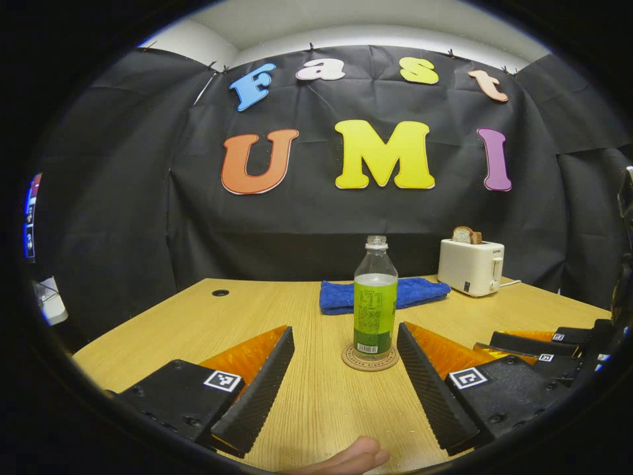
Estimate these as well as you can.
(1) In this picture, how far from the camera is pixel (243, 317)?
Solution: ~15.7 inches
(2) Distance from the round coaster @ (369, 365) to pixel (243, 317)?
Solution: ~11.0 inches
(3) Ranking the round coaster @ (369, 365) and pixel (334, 268) by distance from the camera, which comes out farther?
Solution: pixel (334, 268)
